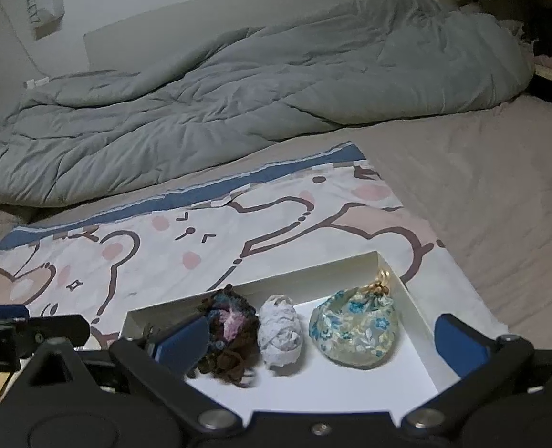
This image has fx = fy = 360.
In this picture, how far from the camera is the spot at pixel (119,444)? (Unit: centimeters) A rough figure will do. roughly 5 centimeters
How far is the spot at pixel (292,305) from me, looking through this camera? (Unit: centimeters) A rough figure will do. roughly 38 centimeters
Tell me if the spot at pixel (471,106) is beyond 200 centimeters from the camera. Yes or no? no
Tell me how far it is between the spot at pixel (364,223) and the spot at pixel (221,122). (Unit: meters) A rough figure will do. roughly 0.48 meters
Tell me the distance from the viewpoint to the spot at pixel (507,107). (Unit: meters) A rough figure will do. roughly 0.79 meters
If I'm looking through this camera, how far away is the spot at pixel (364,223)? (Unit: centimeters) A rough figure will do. roughly 49 centimeters
